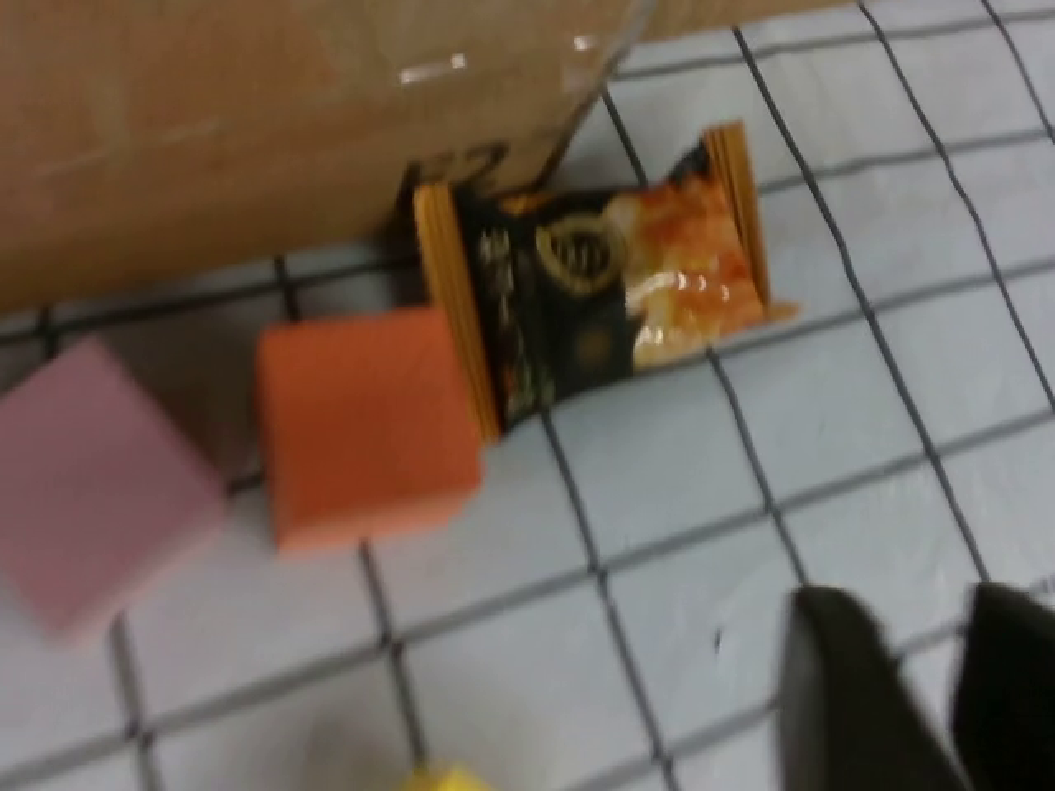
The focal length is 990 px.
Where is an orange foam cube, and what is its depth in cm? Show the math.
Position in the image: (366, 422)
Edges: (353, 316), (385, 535)
Size in pixels = sqrt((385 - 353)^2 + (535 - 316)^2) = 221 px
True size ≈ 4.7 cm
Depth = focal length * true size / size in pixels = 990 * 4.7 / 221 = 21.1 cm
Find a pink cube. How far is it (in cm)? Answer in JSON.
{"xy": [91, 485], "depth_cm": 17.9}
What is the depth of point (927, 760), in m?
0.077
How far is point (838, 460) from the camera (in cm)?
25.6
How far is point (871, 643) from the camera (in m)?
0.095
